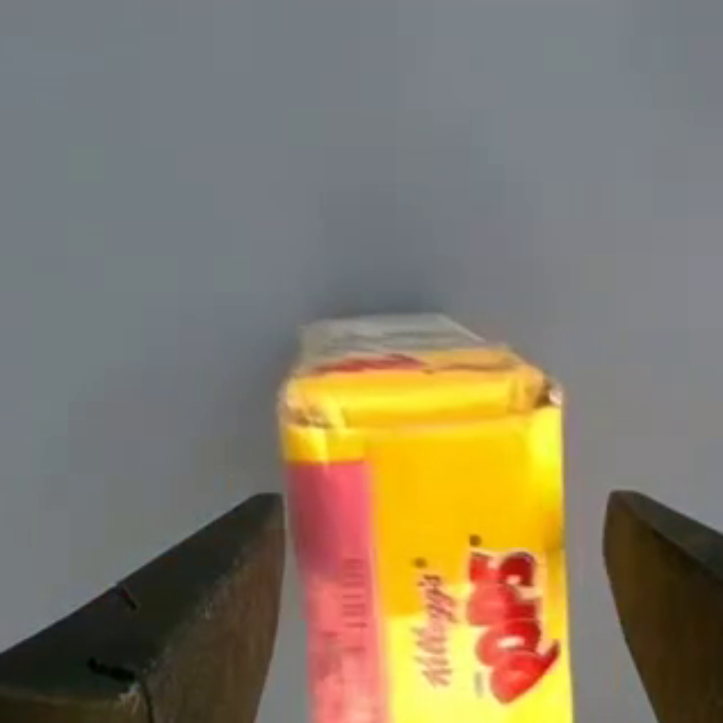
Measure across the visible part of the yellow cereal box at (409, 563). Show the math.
Real size ~ 4.0 cm
Opposite edges: (302, 574), (563, 549)
Size in pixels = sqrt((563 - 302)**2 + (574 - 549)**2) = 262 px
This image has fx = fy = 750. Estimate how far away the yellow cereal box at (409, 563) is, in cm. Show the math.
Distance from the camera = focal length * real size / size in pixels = 750 * 4.0 / 262 = 11.5 cm
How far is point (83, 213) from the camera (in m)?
0.218
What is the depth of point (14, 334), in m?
0.225
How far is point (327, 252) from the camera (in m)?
0.224
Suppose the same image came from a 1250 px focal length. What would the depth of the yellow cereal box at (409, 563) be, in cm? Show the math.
Distance from the camera = focal length * real size / size in pixels = 1250 * 4.0 / 262 = 19.1 cm
